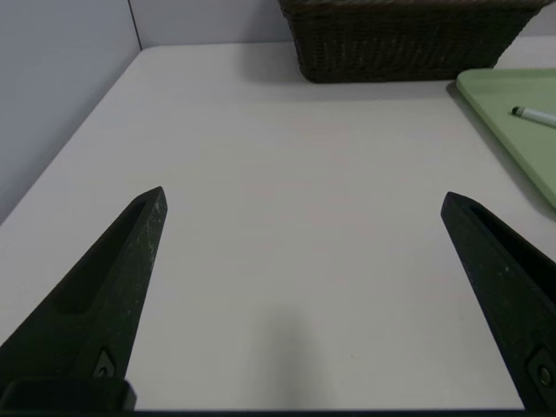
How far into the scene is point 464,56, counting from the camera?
43.5 cm
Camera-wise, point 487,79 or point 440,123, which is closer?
Point 440,123
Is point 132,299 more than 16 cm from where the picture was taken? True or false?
False
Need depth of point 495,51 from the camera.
43.2 cm
